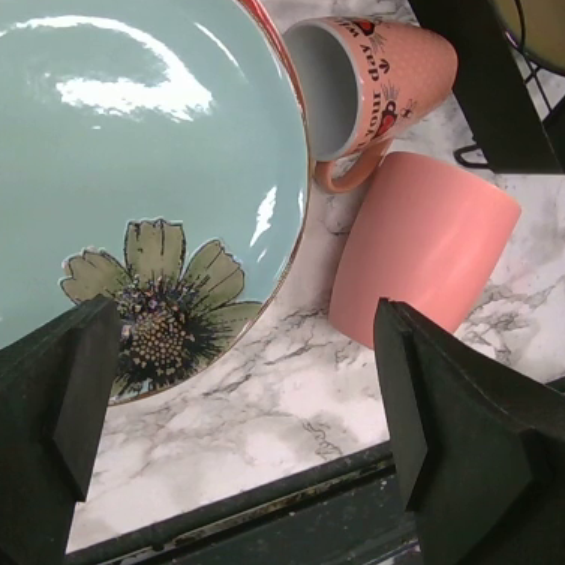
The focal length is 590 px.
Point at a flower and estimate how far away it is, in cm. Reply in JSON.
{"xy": [182, 315], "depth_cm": 27.4}
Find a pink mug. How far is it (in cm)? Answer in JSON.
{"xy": [432, 231], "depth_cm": 30.1}
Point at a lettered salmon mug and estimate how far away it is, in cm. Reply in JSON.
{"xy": [372, 75], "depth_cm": 26.9}
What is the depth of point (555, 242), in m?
0.47
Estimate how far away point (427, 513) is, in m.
0.11
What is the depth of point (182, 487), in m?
0.33
